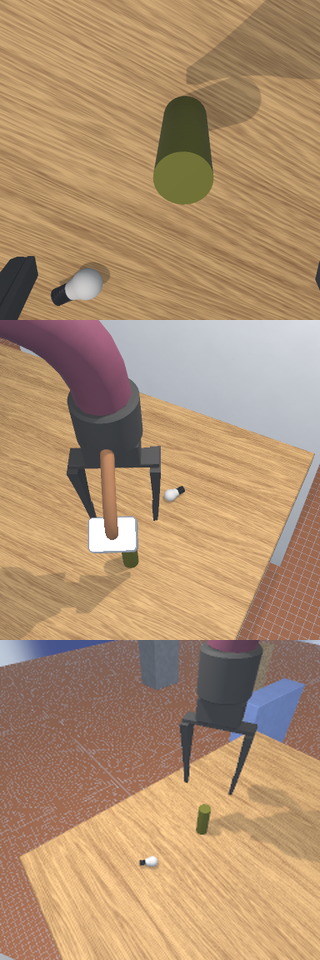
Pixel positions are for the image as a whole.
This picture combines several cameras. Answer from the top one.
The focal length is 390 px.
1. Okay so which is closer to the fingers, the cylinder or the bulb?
The cylinder.
